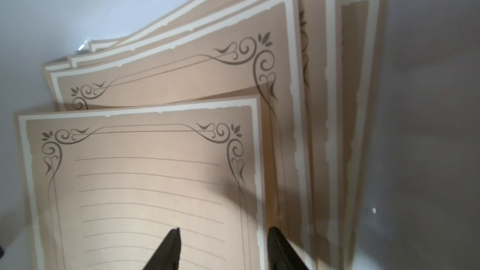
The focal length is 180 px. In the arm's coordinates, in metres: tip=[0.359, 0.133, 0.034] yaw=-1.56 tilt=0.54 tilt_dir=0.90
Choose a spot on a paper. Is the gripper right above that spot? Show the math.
Paper: pixel (130, 173)
Where the gripper would land: (232, 220)
Gap right in the picture ≈ -0.078 m
Gap up in the picture ≈ 0.017 m
Picture right, in the arm's axes = (cos(yaw), sin(yaw)) = (cos(-1.56), sin(-1.56)) = (0.011, -1.000)
Picture up, in the arm's axes = (-sin(yaw), cos(yaw)) = (1.000, 0.011)
Move = gap right × picture right + gap up × picture up = -0.078 × (0.011, -1.000) + 0.017 × (1.000, 0.011) = (0.016, 0.078) m
Target = tip + move = (0.359, 0.133) + (0.016, 0.078) = (0.375, 0.211) m
Distance to move = √(0.016² + 0.078²) = 0.080 m
Lined up (within 0.02 m)? 0.080 ≥ 0.02, so no
